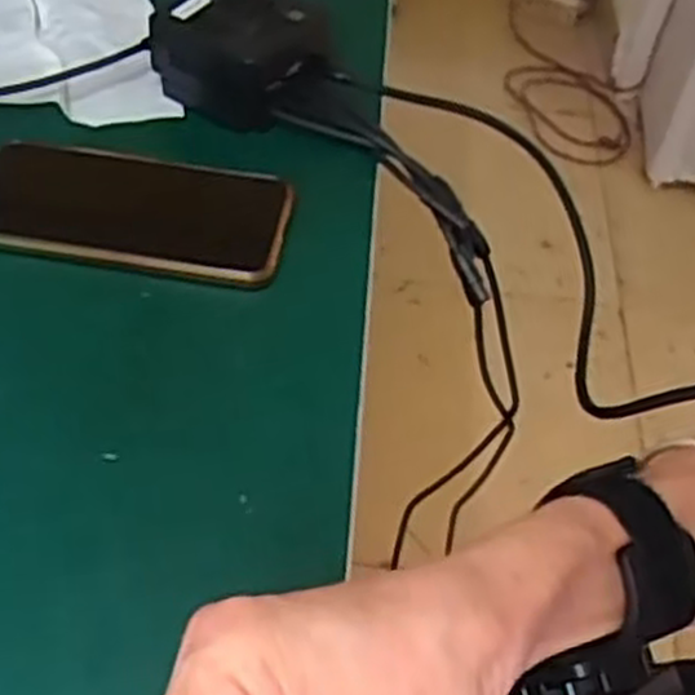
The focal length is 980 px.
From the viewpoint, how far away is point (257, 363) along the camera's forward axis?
44.7 centimetres

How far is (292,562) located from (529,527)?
0.129 metres

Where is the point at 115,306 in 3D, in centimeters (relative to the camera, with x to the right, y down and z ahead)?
(-11.4, -2.0, 46.6)

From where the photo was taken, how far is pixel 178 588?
0.380 metres

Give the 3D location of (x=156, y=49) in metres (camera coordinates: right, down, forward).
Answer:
(-0.112, -0.174, 0.557)

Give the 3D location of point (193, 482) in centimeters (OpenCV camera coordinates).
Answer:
(-6.6, 5.6, 40.8)

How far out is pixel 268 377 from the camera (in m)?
0.443

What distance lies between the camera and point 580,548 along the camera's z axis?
28.4cm

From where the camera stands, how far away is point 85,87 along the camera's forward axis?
1.838 feet

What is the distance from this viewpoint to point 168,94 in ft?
1.879

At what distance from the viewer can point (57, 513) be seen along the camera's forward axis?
391 mm

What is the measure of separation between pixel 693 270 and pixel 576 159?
334 mm

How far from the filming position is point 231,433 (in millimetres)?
425

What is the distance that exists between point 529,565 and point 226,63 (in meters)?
0.355

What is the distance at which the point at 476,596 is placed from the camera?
25.9 centimetres
